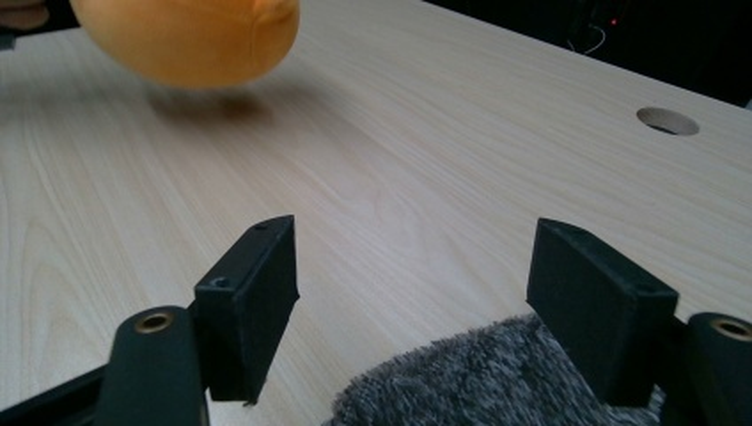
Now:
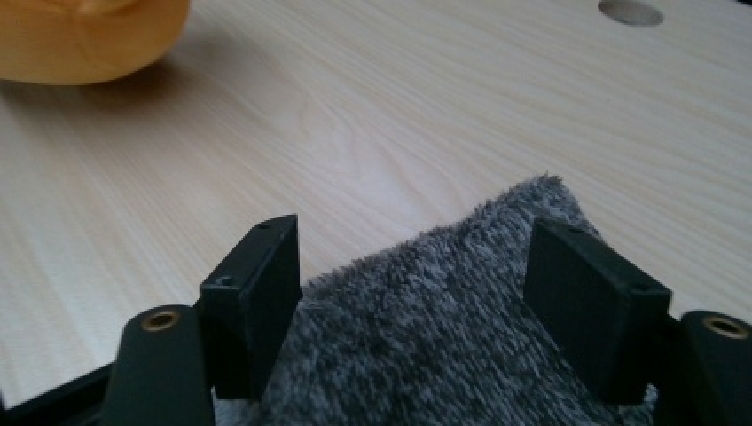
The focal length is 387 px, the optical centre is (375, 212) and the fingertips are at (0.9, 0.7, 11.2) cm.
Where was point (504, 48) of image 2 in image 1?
[553, 150]
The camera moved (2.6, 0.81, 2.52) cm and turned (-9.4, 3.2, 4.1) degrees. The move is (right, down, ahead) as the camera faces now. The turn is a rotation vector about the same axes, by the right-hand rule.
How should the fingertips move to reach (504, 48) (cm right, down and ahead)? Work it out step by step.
Match in image 1: (553, 150)
Lens distortion: small
Without the rotation = (553, 150) rotated by (9.4, -3.2, -4.1) degrees = (527, 73)
Shift in y = 73 - 48 = 25 px
Pixels from centre = 73 - 212 = -139 px
Depth = (focal length · move down - pixels from centre · move ahead) / shift = (387 · 0.81 - (-139) · 2.52) / 25 = (313.47 - (-350.28)) / 25 = 663.75 / 25 = 26.6 cm
Right of the camera = (x - centre x) · depth / focal length = (504 - 375) · 26.6 / 387 = 8.9 cm
Down from the camera = (y - centre y) · depth / focal length = (48 - 212) · 26.6 / 387 = -11.3 cm
From the fingertips = (right, down, depth) - fingertips = (8.9, -11.3, 26.6) - (0.9, 0.7, 11.2) = (8.0, -12.0, 15.4) cm
Would the fingertips close on that exact spot? no
